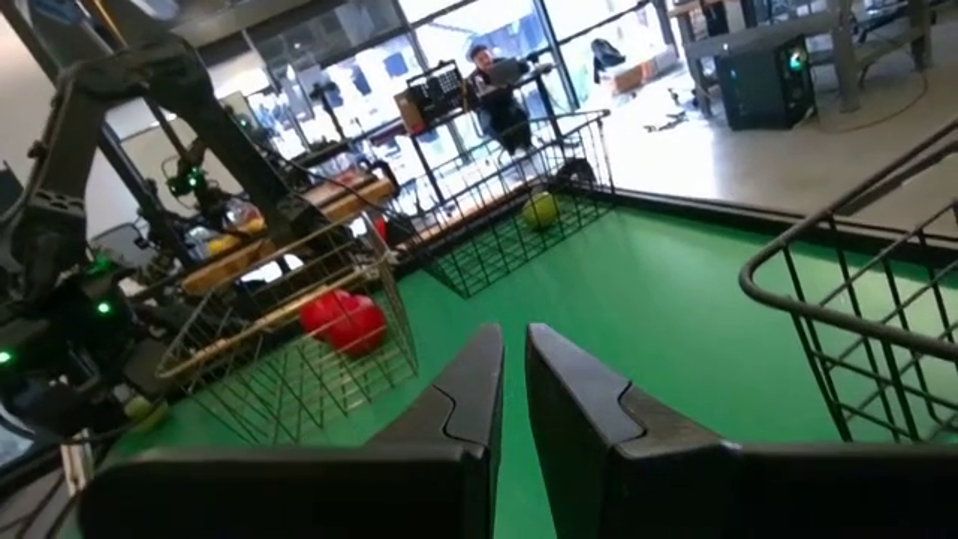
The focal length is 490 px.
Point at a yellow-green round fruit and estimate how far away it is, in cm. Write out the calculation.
Position in the image: (541, 210)
Endpoints: (527, 223), (555, 199)
Size in the image = sqrt((555 - 527)^2 + (223 - 199)^2) = 37 px
Real size ≈ 5.2 cm
Depth = focal length * real size / size in the image = 490 * 5.2 / 37 = 68.9 cm
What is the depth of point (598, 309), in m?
0.46
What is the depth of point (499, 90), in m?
3.53
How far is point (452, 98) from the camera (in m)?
3.49
